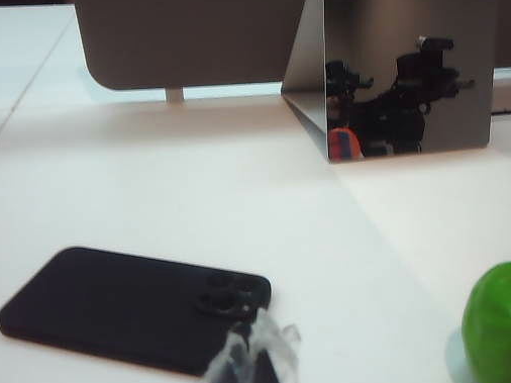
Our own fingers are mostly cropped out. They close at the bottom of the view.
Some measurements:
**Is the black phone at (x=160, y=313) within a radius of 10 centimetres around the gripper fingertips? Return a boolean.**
False

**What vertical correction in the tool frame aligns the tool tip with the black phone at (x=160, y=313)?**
Down 13.6 centimetres

